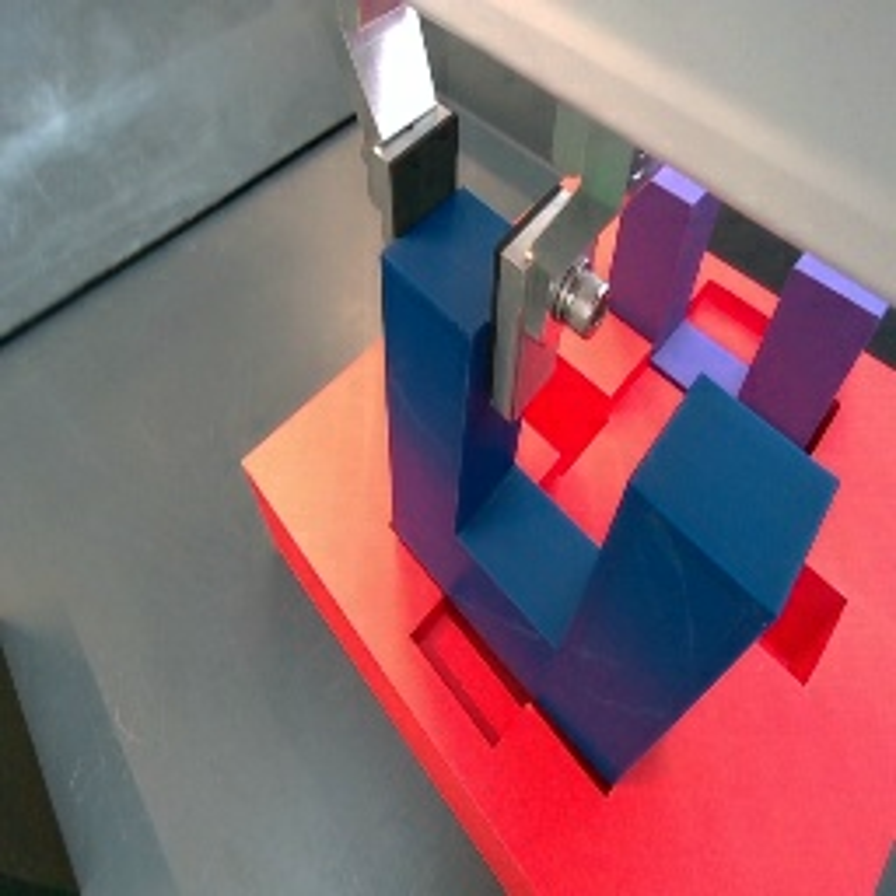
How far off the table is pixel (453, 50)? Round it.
2 cm
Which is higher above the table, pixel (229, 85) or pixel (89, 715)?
pixel (229, 85)
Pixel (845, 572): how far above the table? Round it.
5 cm
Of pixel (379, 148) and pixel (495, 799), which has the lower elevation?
pixel (495, 799)
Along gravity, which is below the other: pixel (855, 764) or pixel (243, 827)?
pixel (243, 827)
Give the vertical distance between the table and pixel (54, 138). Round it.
5 cm
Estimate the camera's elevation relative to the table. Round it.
24 cm
